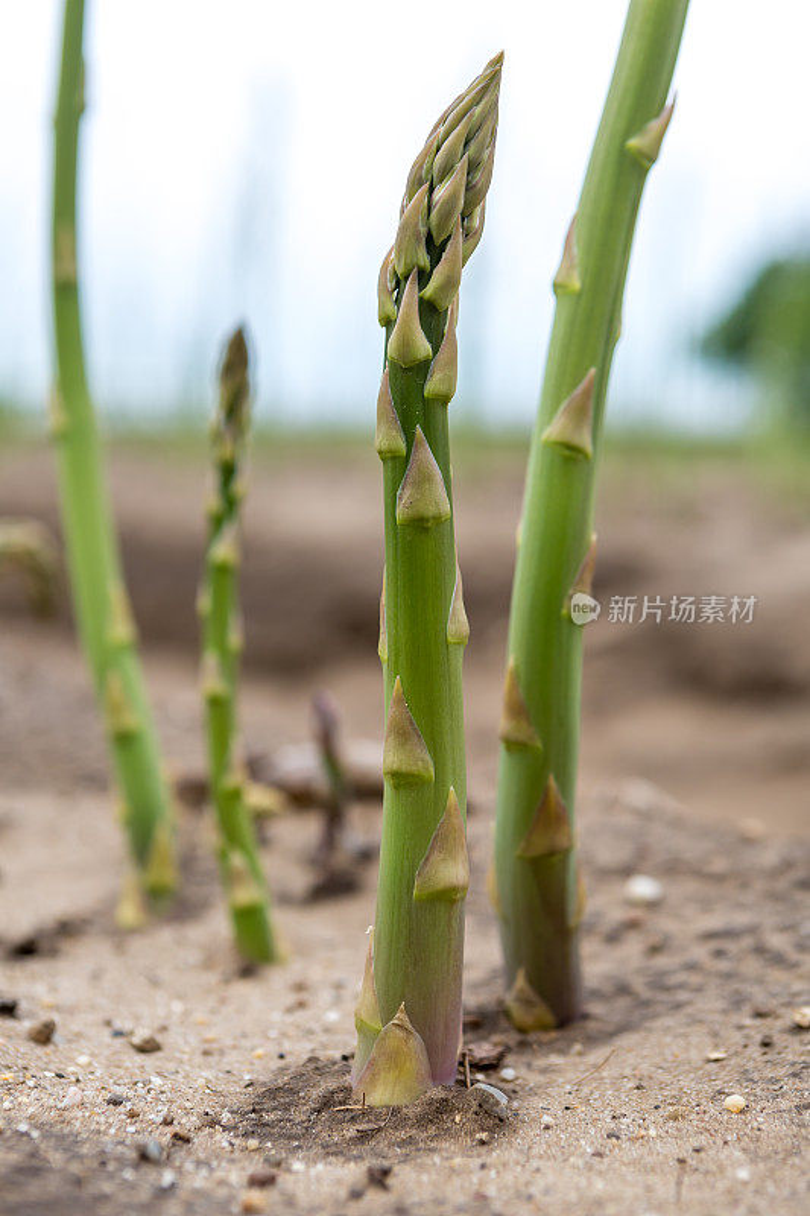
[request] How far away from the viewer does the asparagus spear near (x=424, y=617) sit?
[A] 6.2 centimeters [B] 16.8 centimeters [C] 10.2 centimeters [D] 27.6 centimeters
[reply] [D] 27.6 centimeters
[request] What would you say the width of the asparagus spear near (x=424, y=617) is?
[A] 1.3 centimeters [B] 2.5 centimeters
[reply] [A] 1.3 centimeters
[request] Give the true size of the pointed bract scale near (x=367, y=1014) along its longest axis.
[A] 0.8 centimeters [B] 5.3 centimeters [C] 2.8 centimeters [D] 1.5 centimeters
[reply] [C] 2.8 centimeters
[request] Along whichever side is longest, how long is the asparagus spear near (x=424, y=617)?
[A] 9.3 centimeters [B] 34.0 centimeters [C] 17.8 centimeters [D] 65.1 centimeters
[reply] [C] 17.8 centimeters
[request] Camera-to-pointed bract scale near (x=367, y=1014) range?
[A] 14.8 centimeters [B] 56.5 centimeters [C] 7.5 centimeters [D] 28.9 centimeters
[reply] [D] 28.9 centimeters
